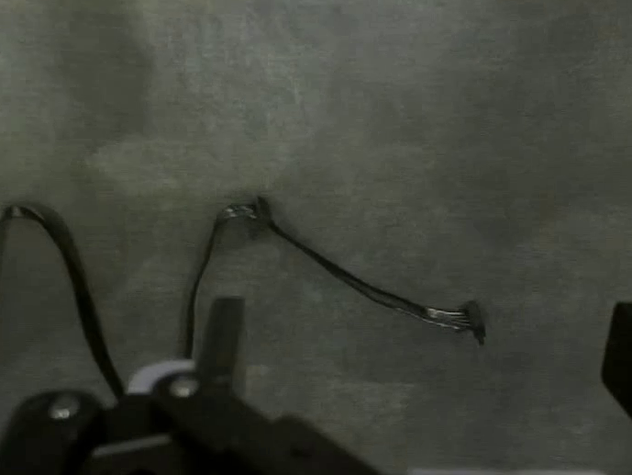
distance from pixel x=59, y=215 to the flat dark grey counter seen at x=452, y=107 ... 22.6 centimetres.
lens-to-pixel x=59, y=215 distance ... 36.2 centimetres.
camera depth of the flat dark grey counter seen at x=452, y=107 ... 38.4 centimetres.
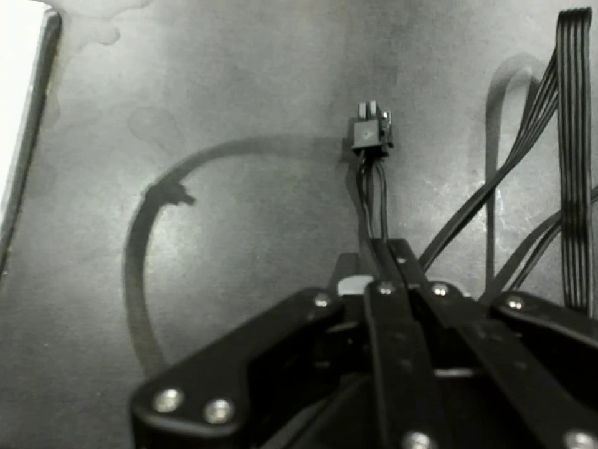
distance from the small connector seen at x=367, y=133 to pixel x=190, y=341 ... 11.4 centimetres.
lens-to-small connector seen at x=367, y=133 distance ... 18.4 centimetres.
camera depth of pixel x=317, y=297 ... 12.0 centimetres.
